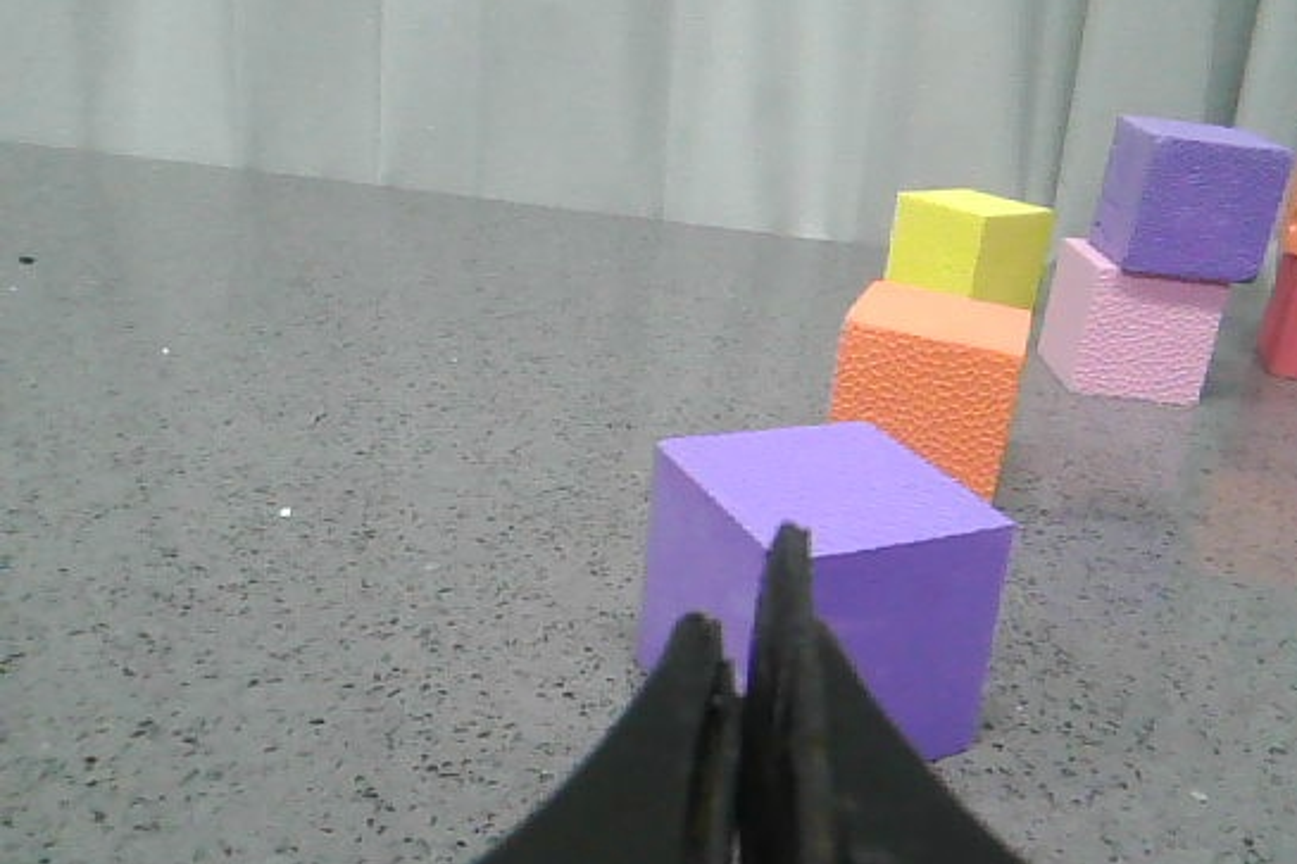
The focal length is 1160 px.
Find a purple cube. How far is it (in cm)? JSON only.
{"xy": [912, 553], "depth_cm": 23.9}
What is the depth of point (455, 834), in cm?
22.9
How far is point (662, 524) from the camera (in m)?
0.270
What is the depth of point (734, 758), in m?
0.110
